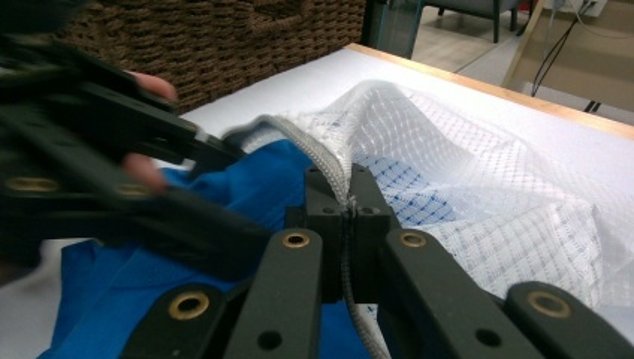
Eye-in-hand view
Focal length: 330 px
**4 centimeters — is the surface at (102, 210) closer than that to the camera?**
no

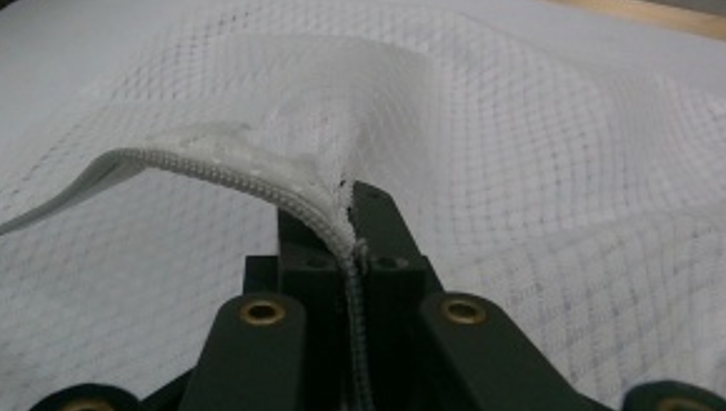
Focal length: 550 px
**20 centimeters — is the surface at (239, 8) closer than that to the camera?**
no

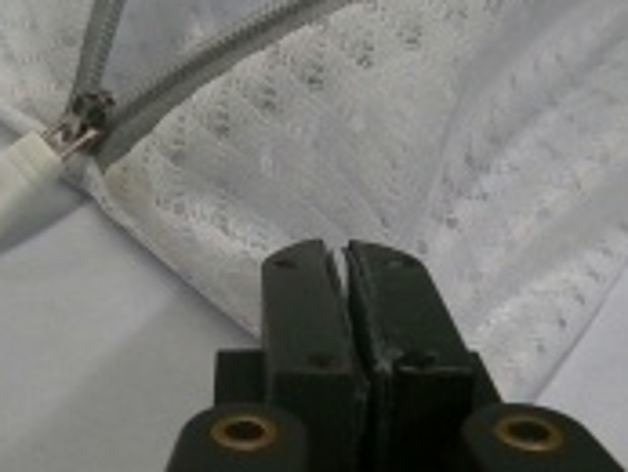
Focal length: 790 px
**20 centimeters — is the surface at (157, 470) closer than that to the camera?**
yes

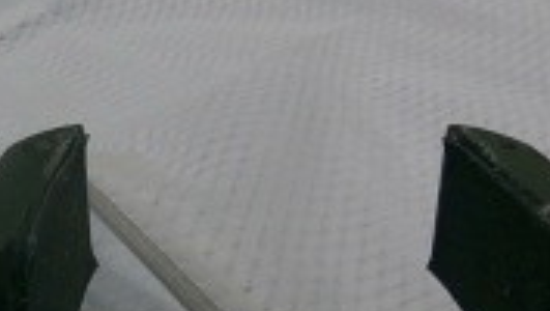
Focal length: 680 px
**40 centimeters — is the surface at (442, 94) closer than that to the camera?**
yes

